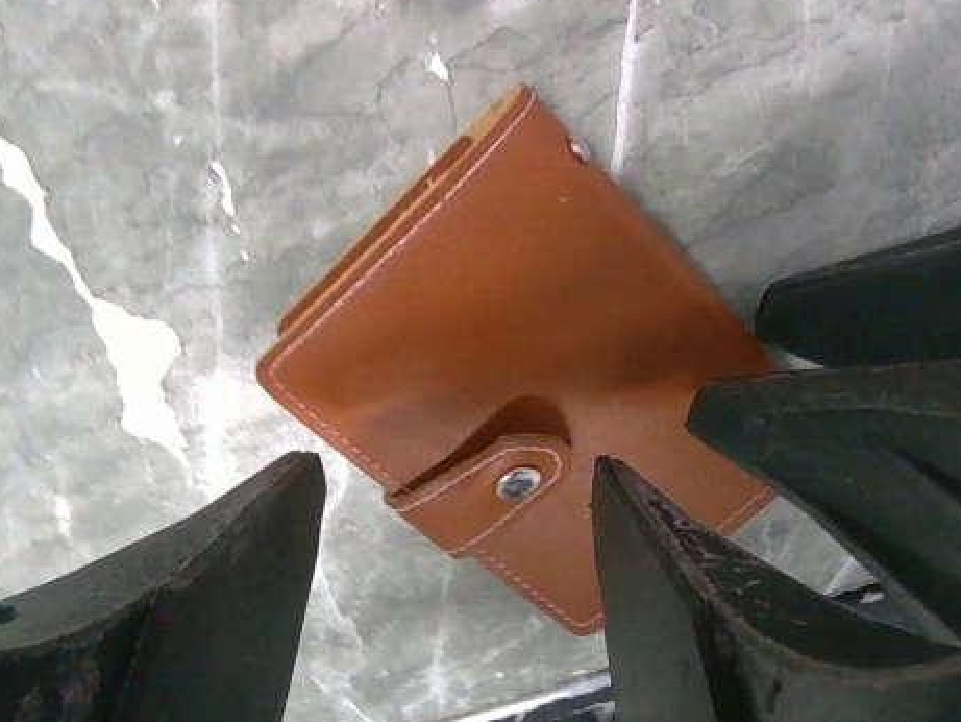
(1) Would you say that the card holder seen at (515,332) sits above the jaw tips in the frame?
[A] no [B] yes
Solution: B
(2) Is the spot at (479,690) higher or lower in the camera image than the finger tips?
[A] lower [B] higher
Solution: A
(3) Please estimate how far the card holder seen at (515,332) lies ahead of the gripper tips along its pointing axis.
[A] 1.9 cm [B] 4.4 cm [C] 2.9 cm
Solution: C
